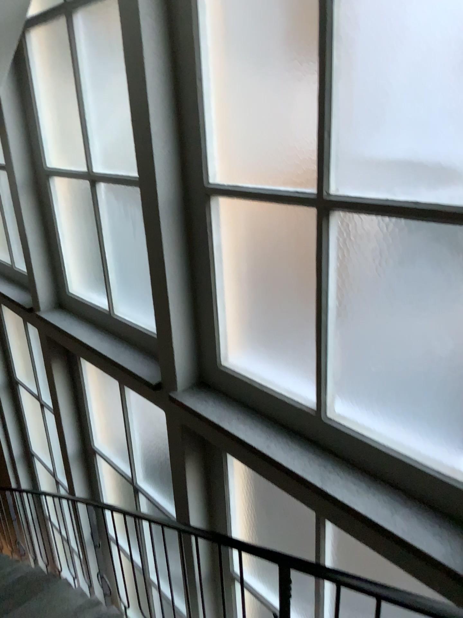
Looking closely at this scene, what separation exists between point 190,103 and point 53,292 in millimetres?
2127

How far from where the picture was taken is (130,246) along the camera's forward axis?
2830 mm

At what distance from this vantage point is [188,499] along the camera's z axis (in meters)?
2.78

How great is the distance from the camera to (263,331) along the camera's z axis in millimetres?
2184

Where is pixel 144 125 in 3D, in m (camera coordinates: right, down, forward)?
(-0.36, -0.74, 2.14)

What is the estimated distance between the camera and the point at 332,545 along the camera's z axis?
2150mm

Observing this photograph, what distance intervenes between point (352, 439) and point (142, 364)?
4.55 feet

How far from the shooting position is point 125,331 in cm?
312

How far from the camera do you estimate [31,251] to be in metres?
3.66

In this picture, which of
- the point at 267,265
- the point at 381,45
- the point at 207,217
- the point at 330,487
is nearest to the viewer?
the point at 381,45

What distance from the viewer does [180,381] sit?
2.47 metres

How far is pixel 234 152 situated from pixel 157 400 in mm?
1338

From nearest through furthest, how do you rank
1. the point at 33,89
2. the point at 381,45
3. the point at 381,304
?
the point at 381,45 → the point at 381,304 → the point at 33,89

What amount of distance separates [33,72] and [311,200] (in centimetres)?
252

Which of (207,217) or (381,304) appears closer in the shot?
(381,304)

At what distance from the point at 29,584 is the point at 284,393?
3.70 metres

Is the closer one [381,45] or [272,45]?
[381,45]

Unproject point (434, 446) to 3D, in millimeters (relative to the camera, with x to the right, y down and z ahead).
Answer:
(651, 461, 1640)

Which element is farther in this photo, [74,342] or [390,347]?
[74,342]

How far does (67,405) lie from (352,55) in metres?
3.32

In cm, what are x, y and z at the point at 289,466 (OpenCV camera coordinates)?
(22, 62, 195)

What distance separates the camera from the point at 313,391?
2.03m

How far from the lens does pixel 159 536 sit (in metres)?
2.59
